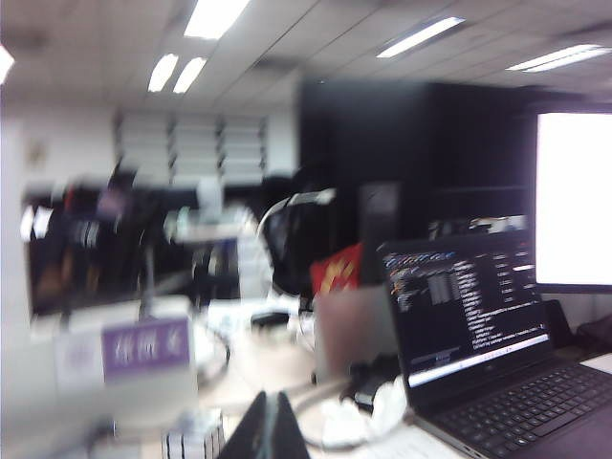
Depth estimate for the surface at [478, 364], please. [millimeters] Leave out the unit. 680
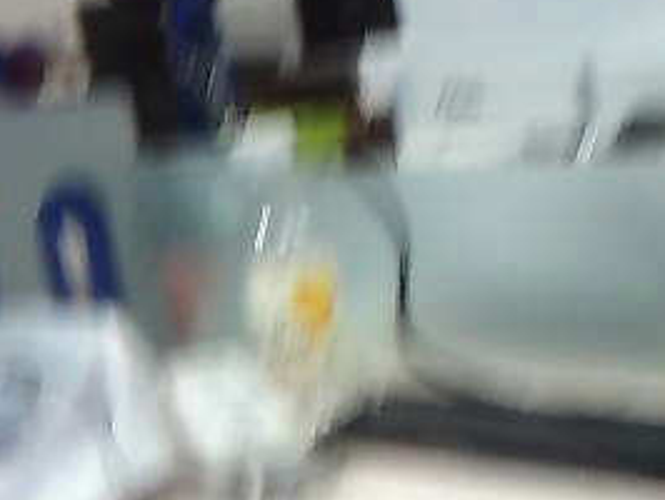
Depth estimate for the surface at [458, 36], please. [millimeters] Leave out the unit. 988
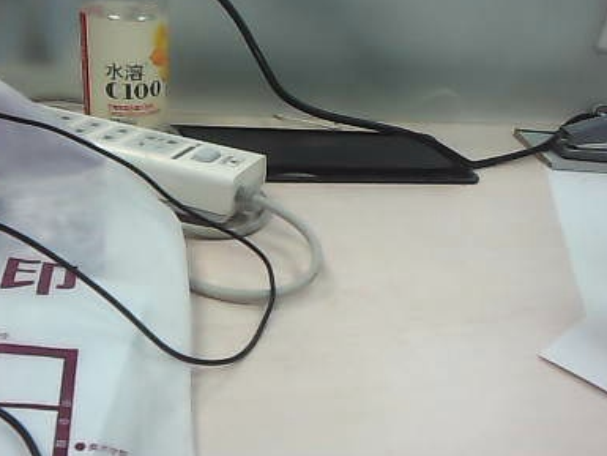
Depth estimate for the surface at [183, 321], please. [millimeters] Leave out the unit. 357
